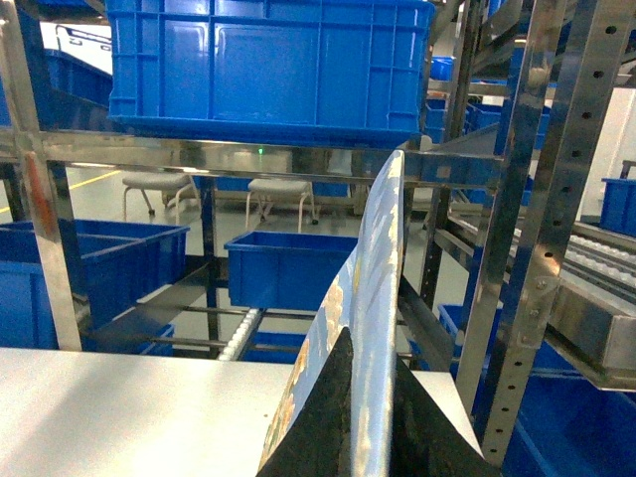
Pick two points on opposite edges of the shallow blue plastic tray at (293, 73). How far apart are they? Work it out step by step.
Actual size ≈ 39.3 cm
Endpoints: (114, 73), (421, 73)
Size in pixels = 421 − 114 = 307 px
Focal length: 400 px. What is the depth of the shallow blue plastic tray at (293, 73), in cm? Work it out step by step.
Depth = focal length × actual size ÷ size in pixels = 400 × 39.3 ÷ 307 = 51.2 cm
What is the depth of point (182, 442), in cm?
49.1
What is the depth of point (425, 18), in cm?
49.1
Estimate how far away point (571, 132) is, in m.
0.527
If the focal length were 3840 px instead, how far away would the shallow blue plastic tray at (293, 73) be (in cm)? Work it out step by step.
Depth = focal length × actual size ÷ size in pixels = 3840 × 39.3 ÷ 307 = 491.6 cm
